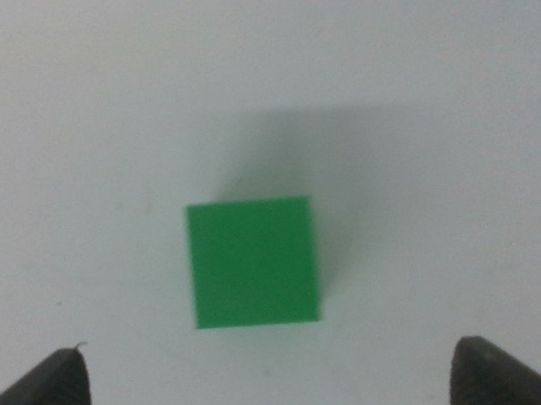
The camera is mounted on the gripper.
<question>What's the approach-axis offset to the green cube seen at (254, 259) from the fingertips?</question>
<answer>10.4 cm</answer>
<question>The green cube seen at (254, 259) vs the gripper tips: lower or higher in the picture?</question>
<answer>higher</answer>
